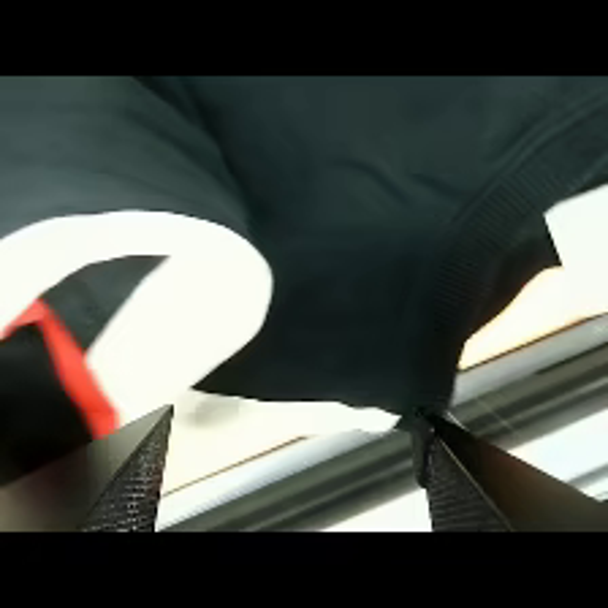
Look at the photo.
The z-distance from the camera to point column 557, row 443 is 0.290 metres.
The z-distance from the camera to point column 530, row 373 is 0.280 metres.
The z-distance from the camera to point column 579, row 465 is 0.294 metres.
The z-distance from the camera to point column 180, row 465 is 0.266 metres.
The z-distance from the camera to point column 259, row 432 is 0.267 metres.
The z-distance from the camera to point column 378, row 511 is 0.284 metres.
